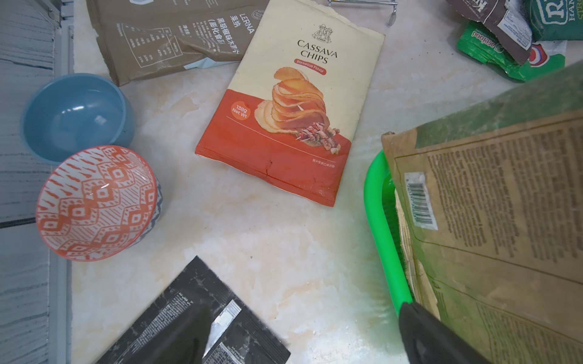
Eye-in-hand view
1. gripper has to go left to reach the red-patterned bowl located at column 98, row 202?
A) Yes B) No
A
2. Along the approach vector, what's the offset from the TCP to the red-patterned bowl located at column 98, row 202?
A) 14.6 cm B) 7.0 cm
A
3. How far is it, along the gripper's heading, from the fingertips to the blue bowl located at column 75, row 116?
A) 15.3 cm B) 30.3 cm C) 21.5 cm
C
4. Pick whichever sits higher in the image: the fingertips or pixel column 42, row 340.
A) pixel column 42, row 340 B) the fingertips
B
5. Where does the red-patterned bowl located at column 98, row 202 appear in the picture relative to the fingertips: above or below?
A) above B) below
A
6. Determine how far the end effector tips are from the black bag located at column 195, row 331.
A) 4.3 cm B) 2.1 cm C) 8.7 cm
A
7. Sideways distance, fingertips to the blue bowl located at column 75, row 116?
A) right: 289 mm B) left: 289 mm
B
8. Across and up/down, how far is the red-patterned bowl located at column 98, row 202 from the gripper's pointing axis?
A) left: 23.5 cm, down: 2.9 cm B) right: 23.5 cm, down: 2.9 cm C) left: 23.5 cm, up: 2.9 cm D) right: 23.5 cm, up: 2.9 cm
A
